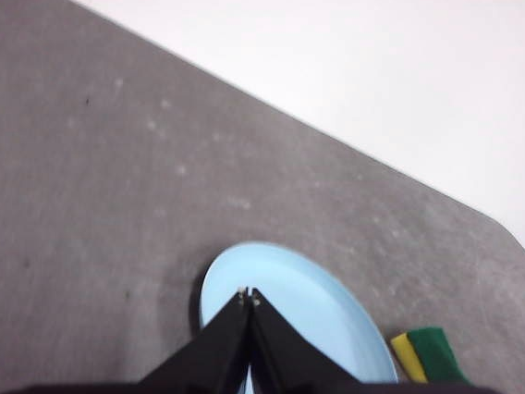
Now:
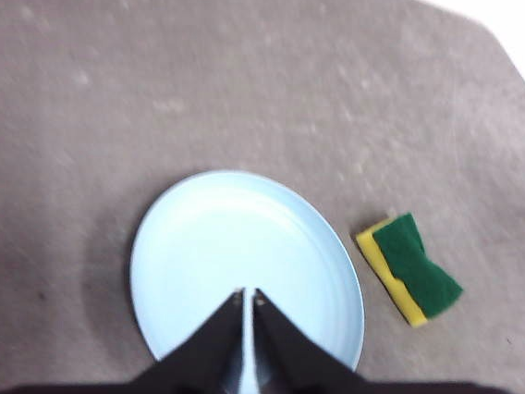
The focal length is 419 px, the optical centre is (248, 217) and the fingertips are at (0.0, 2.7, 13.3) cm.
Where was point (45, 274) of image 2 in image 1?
[133, 281]
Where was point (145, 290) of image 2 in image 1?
[207, 316]
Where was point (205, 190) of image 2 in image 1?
[259, 256]
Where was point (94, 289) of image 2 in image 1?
[167, 304]
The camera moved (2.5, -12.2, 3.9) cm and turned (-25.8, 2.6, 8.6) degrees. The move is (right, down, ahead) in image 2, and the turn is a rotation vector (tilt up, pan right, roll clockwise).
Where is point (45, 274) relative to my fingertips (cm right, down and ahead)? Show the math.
In image 1: (133, 281)
Lens distortion: small
With the camera's turn undone = (133, 281) rotated by (25.8, -2.6, -8.6) degrees = (106, 107)
Shift in y = 107 - 274 = -167 px
Pixels from centre = 107 - 217 = -110 px
Depth = (focal length * move down - pixels from centre * move ahead) / shift = (419 * (-12.2) - (-110) * 3.9) / (-167) = (-5111.8 - (-429)) / (-167) = -4682.8 / (-167) = 28.0 cm
Right of the camera: about -13.4 cm
Down from the camera: about 3.7 cm
From the fingertips = (right, down, depth) - fingertips = (-13.4, 3.7, 28.0) - (0.0, 2.7, 13.3) = (-13.4, 1.0, 14.7) cm
If I closed now, would that point be between the fingertips? no
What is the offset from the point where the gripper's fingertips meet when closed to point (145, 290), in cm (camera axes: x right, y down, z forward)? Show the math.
In image 1: (207, 316)
Lens distortion: small
With the camera's turn undone = (207, 316) rotated by (25.8, -2.6, -8.6) degrees = (189, 131)
Shift in y = 131 - 290 = -159 px
Pixels from centre = 131 - 217 = -86 px
Depth = (focal length * move down - pixels from centre * move ahead) / shift = (419 * (-12.2) - (-86) * 3.9) / (-159) = (-5111.8 - (-335.4)) / (-159) = -4776.4 / (-159) = 30.0 cm
Right of the camera = (x - centre x) * depth / focal length = (145 - 248) * 30.0 / 419 = -7.4 cm
Down from the camera = (y - centre y) * depth / focal length = (290 - 217) * 30.0 / 419 = 5.2 cm
From the fingertips = (right, down, depth) - fingertips = (-7.4, 5.2, 30.0) - (0.0, 2.7, 13.3) = (-7.4, 2.5, 16.7) cm
If I closed now, would that point be between the fingertips? no
